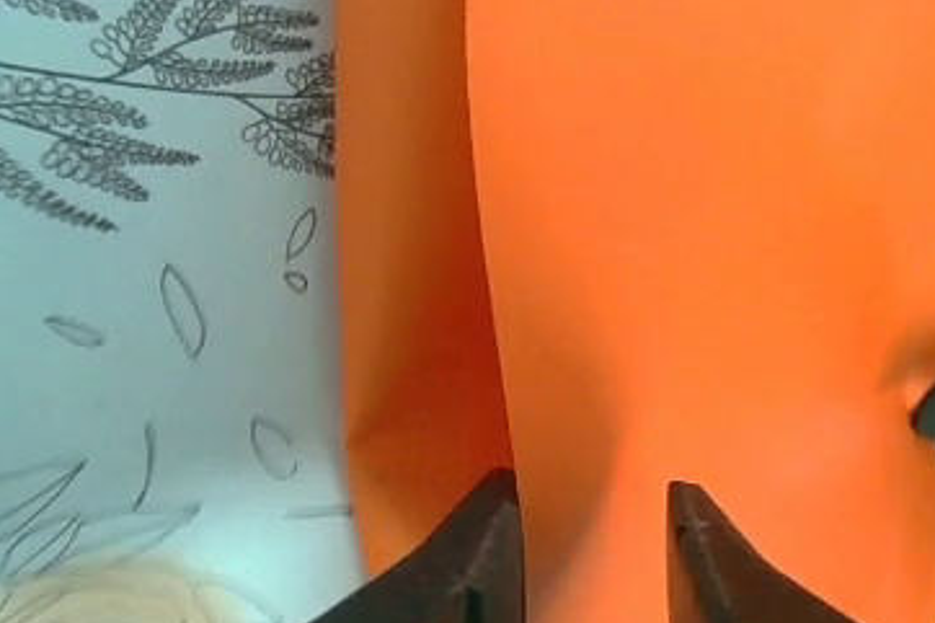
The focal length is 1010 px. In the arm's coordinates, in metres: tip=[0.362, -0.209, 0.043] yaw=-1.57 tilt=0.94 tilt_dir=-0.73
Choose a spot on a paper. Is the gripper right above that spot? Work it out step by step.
Paper: pixel (55, 327)
Where the gripper would land: (476, 451)
Gap right in the image ≈ -0.062 m
Gap up in the image ≈ 0.029 m
Image right, in the arm's axes = (cos(yaw), sin(yaw)) = (cos(-1.57), sin(-1.57)) = (0.001, -1.000)
Image up, in the arm's axes = (-sin(yaw), cos(yaw)) = (1.000, 0.001)
Move = gap right * image right + gap up * image up = -0.062 * (0.001, -1.000) + 0.029 * (1.000, 0.001) = (0.029, 0.062) m
Target = tip + move = (0.362, -0.209) + (0.029, 0.062) = (0.391, -0.147) m
Distance to move = sqrt(0.029^2 + 0.062^2) = 0.068 m
Lined up (within 0.02 m)? 0.068 >= 0.02, so no
